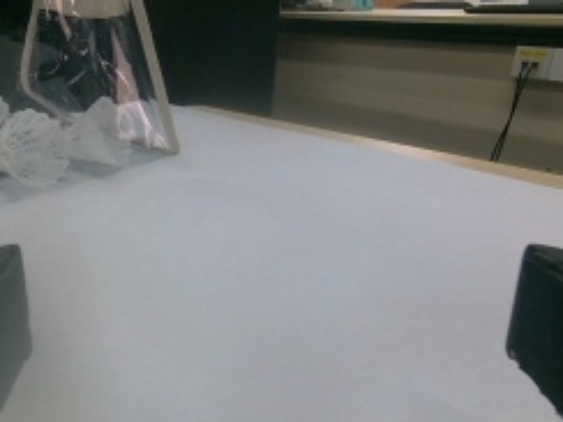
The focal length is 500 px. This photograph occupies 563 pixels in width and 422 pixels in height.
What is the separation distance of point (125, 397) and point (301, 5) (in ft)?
5.798

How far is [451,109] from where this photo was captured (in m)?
1.434

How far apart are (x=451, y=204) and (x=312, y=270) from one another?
0.493 ft

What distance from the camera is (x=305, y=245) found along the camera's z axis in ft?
1.046

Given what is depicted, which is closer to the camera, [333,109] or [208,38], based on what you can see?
[208,38]

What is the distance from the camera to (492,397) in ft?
0.669

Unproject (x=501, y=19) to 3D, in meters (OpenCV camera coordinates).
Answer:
(0.526, -0.461, 1.291)

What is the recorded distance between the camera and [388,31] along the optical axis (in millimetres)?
1489

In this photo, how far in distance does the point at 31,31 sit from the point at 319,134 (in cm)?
30.3

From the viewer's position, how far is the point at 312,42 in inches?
65.20

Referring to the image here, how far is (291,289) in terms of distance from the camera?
27.1 cm

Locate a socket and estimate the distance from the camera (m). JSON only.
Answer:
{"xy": [557, 63], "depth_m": 1.250}

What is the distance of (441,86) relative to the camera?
143.3 cm

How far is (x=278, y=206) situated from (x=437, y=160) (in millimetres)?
211

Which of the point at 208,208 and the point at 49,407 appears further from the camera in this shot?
the point at 208,208

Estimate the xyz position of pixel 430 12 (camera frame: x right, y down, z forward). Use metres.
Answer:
(0.407, -0.550, 1.464)

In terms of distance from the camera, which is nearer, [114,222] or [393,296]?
[393,296]

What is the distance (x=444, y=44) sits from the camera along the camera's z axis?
1.403 metres
